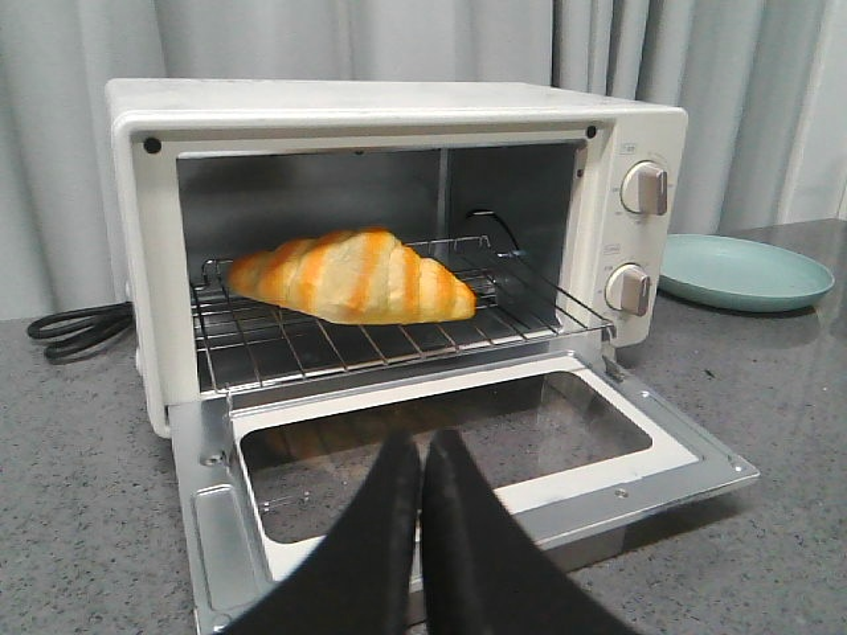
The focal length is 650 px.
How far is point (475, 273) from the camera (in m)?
0.584
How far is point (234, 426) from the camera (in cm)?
36.8
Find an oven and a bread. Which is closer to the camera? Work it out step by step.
Oven: at (534, 188), depth ~ 49.3 cm
Bread: at (363, 277), depth ~ 37.2 cm
Comparison: 37.2 < 49.3
Answer: bread
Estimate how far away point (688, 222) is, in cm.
91.0
